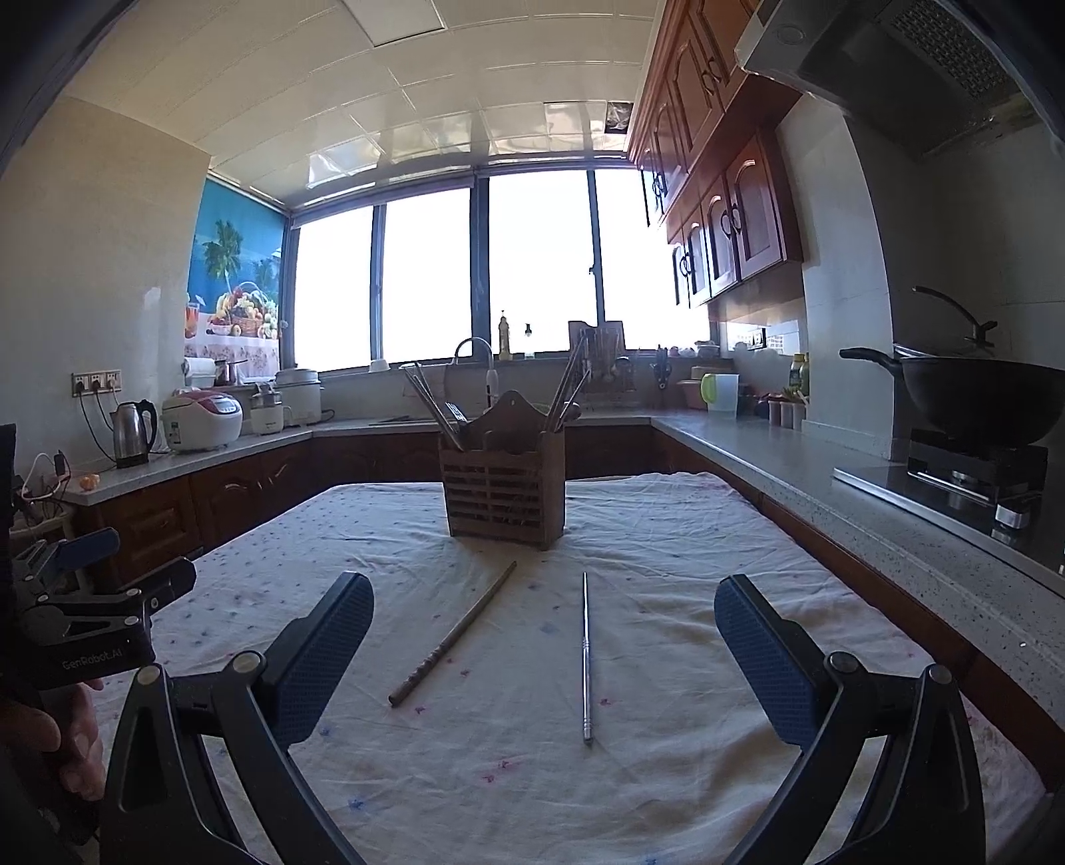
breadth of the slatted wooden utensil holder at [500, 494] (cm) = 15.9
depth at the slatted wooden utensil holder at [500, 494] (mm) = 495
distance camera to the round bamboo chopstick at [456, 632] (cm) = 30.5
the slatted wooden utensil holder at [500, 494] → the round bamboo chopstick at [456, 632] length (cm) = 21.4
